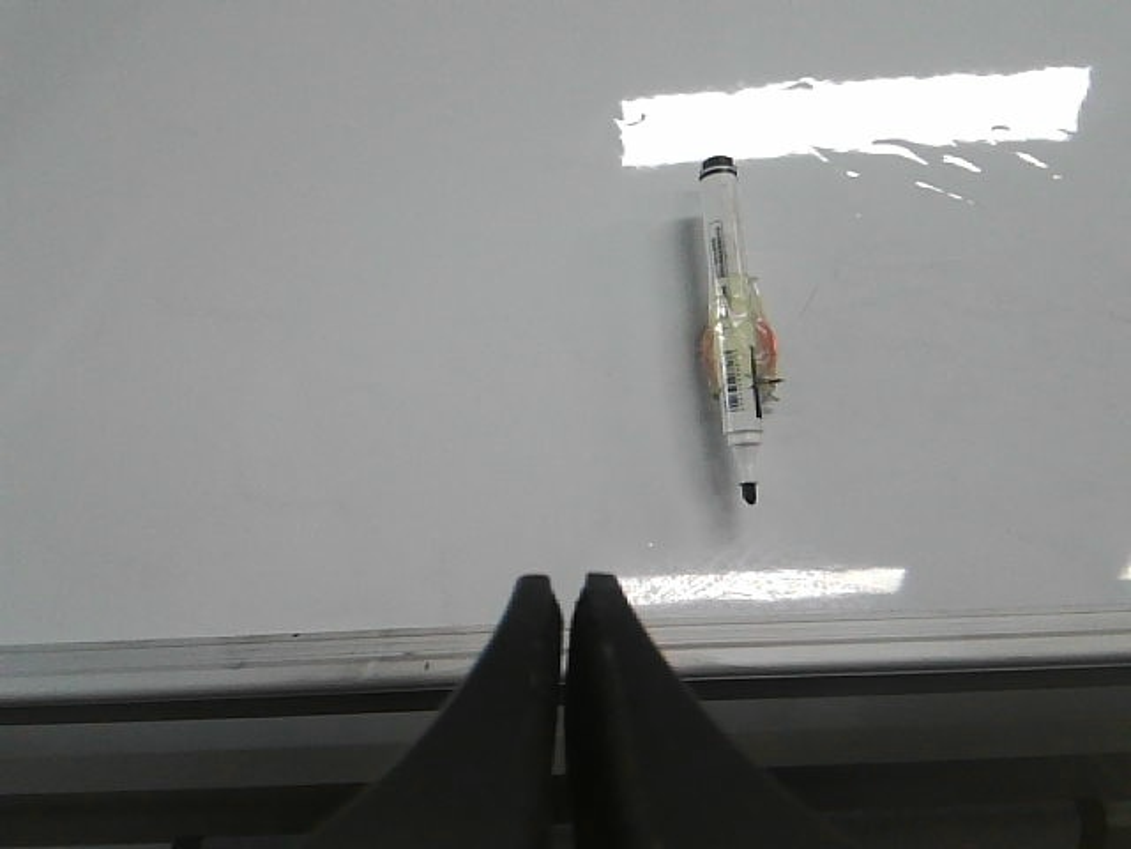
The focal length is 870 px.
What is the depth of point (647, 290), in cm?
35.7
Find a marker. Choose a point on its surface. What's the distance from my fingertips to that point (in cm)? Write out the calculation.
Where the fingertips would meet: at (563, 636), depth ≈ 11.6 cm
Marker: at (736, 322), depth ≈ 32.9 cm
Ahead = object depth − fingertip depth = 32.9 − 11.6 = 21.3 cm
Right of the fingertips ≈ 6.4 cm
Down from the fingertips ≈ -5.8 cm
Distance = √(ahead² + right² + down²) = √(21.3² + 6.4² + (-5.8)²) = 23.0 cm
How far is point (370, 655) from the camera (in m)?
0.315
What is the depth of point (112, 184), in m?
0.366
